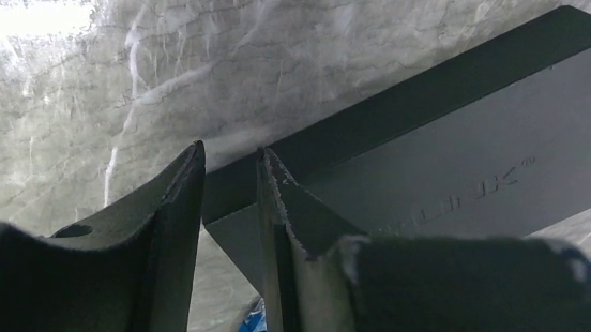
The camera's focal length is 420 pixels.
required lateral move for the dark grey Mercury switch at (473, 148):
right
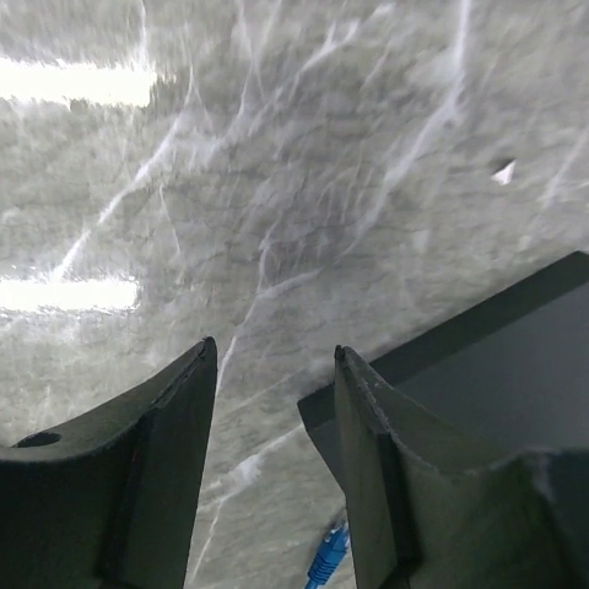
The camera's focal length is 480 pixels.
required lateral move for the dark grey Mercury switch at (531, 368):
right
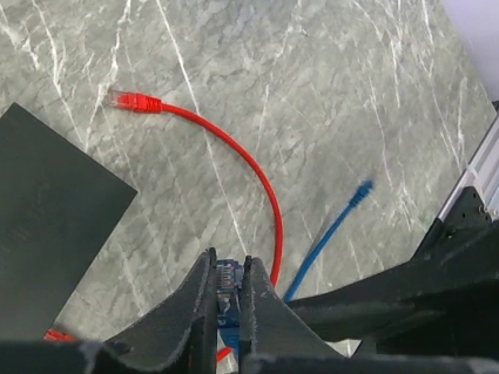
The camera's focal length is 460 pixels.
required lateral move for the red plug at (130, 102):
left
